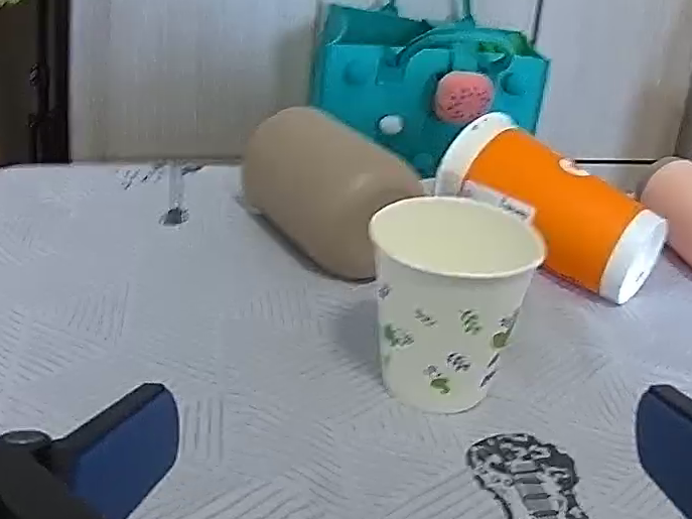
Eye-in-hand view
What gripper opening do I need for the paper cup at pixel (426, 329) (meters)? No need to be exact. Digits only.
0.06
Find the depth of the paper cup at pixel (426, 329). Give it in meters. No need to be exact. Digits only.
0.31
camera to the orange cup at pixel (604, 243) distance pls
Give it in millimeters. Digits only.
432
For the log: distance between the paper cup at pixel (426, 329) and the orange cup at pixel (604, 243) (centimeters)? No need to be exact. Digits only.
17
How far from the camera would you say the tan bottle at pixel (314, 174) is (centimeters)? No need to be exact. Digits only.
42
